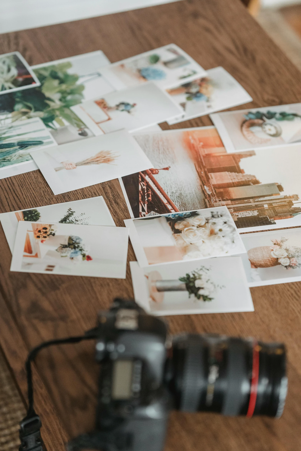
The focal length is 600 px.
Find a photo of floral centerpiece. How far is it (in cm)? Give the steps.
Pixel: (192, 287)
Opposite edges: (133, 287), (247, 287)
Size in pixels = 247 − 133 = 114 px
Actual size ≈ 14.1 cm
Depth = focal length × actual size / size in pixels = 600 × 14.1 / 114 = 74.2 cm
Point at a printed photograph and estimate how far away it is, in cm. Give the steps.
Pixel: (90, 161)
Opposite edges: (41, 170), (143, 152)
Size in pixels = √((143 − 41)² + (170 − 152)²) = 104 px
Actual size ≈ 14.8 cm
Depth = focal length × actual size / size in pixels = 600 × 14.8 / 104 = 85.4 cm
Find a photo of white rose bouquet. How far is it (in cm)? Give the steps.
Pixel: (185, 236)
Opposite edges: (131, 239), (238, 233)
Size in pixels = √((238 − 131)² + (239 − 233)²) = 107 px
Actual size ≈ 14.0 cm
Depth = focal length × actual size / size in pixels = 600 × 14.0 / 107 = 78.5 cm
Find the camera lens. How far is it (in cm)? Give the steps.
Pixel: (228, 375)
Opposite edges: (170, 367), (286, 384)
Size in pixels = √((286 − 170)² + (384 − 367)²) = 117 px
Actual size ≈ 12.1 cm
Depth = focal length × actual size / size in pixels = 600 × 12.1 / 117 = 62.1 cm
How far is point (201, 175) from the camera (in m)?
0.859
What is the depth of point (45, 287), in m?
0.732
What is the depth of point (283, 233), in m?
0.799
